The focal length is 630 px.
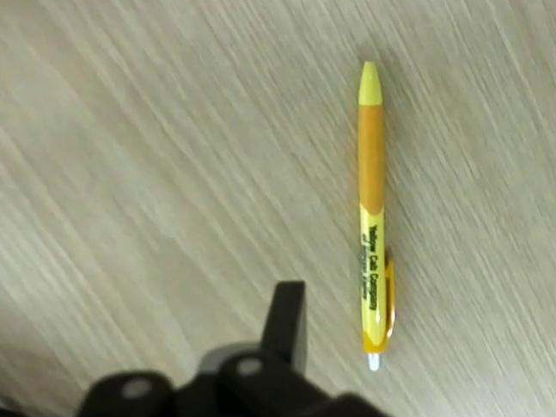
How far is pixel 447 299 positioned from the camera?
10.76 inches

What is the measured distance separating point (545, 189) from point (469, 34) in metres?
0.070

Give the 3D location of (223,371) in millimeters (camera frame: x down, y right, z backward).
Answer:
(30, -10, -115)

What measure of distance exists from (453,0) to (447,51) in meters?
0.018

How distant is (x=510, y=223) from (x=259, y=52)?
0.124m

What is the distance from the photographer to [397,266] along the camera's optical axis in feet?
0.891

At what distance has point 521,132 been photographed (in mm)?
242

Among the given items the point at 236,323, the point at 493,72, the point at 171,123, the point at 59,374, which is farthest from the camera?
the point at 59,374

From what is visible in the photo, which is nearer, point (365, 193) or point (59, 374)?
point (365, 193)

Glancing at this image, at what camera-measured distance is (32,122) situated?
10.89 inches

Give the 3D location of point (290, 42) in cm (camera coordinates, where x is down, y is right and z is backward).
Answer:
(-6.3, 0.5, -24.6)

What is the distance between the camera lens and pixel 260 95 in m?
0.255

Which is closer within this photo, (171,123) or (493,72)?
(493,72)

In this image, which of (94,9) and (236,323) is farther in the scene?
(236,323)

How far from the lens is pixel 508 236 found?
25.8cm

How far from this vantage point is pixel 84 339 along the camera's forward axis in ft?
1.027

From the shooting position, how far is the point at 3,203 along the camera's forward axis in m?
0.293

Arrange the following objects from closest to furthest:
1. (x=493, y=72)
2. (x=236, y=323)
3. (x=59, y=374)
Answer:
(x=493, y=72) → (x=236, y=323) → (x=59, y=374)

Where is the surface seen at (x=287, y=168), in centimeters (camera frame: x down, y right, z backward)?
(-1.7, 0.4, -26.4)

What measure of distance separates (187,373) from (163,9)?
6.58 inches

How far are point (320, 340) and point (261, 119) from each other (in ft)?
0.347

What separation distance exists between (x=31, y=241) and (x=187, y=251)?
2.79 inches

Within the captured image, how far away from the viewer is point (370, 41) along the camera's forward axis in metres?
0.240
